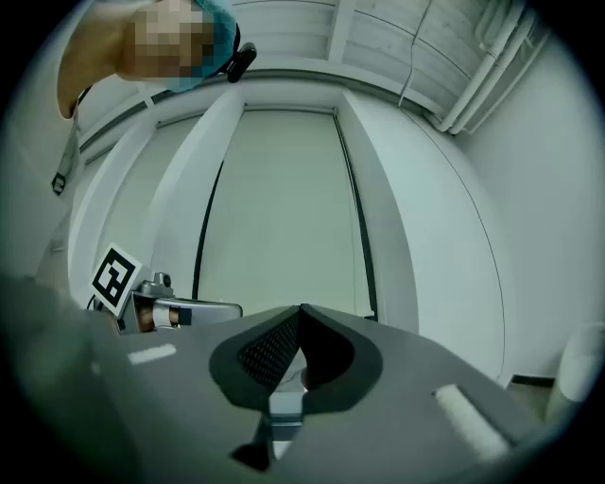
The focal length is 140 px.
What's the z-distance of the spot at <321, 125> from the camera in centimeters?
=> 87.1
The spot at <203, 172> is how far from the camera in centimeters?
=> 51.6
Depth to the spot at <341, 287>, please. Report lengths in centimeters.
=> 54.0
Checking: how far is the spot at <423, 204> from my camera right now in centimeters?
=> 44.1
